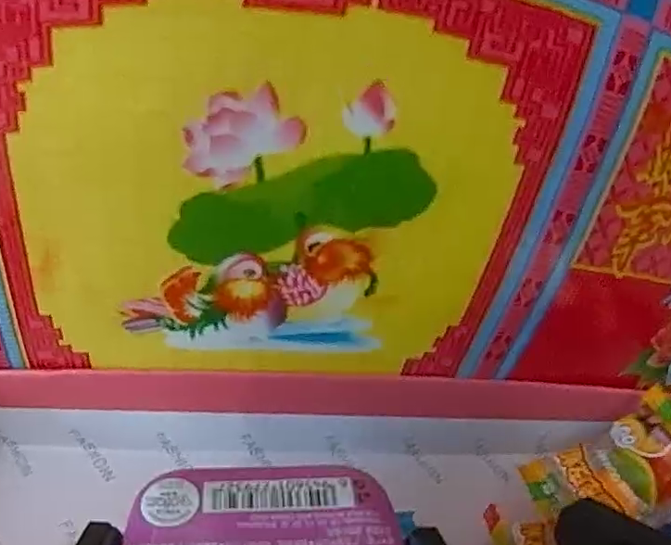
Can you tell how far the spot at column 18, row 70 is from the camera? 9.5 cm.
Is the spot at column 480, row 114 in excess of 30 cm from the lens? No.
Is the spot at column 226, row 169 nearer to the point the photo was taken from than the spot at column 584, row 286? Yes.
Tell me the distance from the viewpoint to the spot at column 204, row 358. 15.2 cm.
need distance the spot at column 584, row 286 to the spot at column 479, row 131 6.3 cm.
